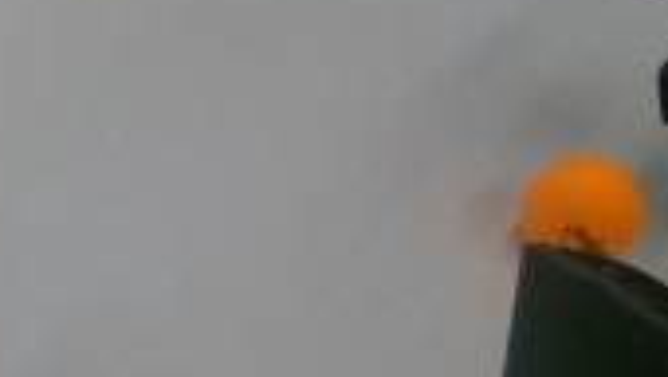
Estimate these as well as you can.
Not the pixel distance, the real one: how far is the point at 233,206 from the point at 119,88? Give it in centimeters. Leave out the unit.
7.2
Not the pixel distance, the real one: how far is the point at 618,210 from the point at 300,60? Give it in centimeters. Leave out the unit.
14.4
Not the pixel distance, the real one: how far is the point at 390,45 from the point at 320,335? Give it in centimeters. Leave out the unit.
18.5
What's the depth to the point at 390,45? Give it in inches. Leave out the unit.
16.5
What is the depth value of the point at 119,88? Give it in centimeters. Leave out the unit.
33.3
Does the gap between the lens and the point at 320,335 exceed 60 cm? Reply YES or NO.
NO
